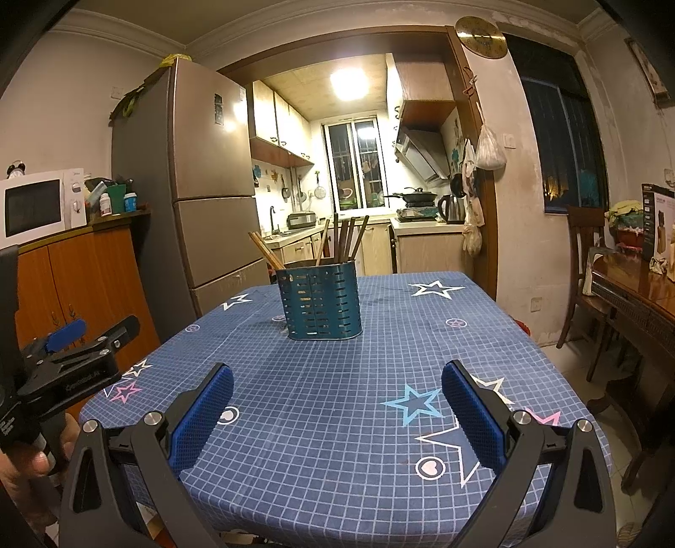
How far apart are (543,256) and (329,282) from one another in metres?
1.483

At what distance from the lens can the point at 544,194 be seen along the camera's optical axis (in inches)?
43.07

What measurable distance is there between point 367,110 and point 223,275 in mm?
3168

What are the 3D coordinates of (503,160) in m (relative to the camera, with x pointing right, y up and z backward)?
(0.900, 0.682, -1.065)

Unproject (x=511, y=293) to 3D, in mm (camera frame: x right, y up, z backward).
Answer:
(1054, -37, -1302)

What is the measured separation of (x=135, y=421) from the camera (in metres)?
0.262

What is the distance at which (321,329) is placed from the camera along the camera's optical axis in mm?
473

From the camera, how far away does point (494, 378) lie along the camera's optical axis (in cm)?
28.6

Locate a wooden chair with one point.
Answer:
(576, 272)

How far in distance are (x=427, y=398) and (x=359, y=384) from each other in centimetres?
9.6

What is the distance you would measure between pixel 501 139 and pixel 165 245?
5.760 feet

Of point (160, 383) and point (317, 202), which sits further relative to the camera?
point (317, 202)

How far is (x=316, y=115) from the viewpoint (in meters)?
2.957

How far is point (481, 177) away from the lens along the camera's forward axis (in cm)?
118.7

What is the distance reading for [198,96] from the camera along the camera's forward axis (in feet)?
2.616

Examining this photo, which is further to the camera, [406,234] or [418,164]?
[418,164]

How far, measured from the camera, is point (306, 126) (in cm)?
300.9

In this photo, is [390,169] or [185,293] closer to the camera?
[185,293]
